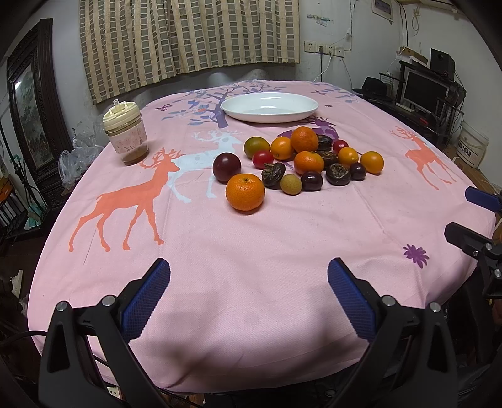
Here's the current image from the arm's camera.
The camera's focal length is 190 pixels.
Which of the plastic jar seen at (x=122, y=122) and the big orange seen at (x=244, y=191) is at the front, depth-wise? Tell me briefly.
the big orange

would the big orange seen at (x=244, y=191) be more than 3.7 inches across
No

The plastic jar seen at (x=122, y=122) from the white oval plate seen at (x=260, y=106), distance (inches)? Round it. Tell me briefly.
About 15 inches apart.

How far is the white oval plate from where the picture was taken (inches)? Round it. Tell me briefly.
Close to 20 inches.

